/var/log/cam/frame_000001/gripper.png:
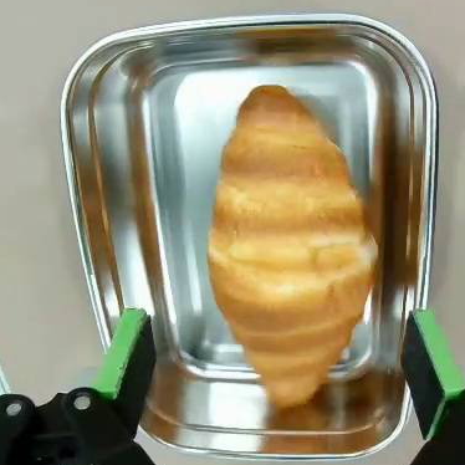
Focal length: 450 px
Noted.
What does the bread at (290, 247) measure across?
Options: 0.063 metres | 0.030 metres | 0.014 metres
0.063 metres
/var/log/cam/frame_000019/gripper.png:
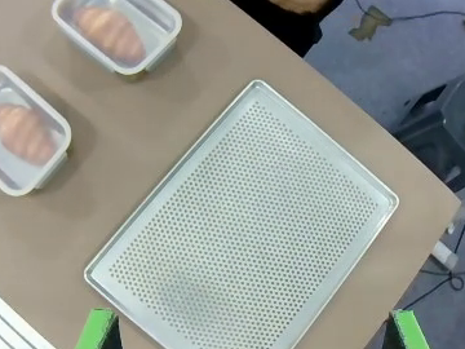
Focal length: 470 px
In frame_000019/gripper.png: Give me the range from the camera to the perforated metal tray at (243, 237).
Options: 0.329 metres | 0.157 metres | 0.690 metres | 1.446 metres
0.690 metres
